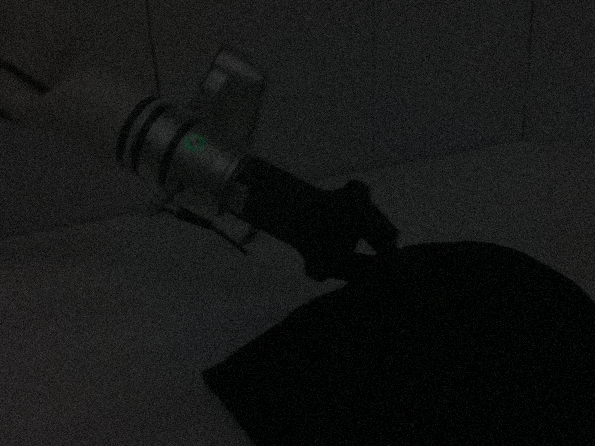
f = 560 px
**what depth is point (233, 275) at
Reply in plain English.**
From the lens, point (233, 275) is about 57 cm away.

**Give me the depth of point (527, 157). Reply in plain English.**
Point (527, 157) appears at a camera distance of 108 cm.

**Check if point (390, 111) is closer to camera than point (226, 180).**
No

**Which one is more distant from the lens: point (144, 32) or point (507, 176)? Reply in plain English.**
Of point (144, 32) and point (507, 176), the more remote from the camera is point (507, 176).

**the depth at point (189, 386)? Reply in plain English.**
The camera is separated from point (189, 386) by 38 cm.

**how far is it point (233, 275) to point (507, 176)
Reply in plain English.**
Measured in 3D, the distance from point (233, 275) to point (507, 176) is 56 cm.

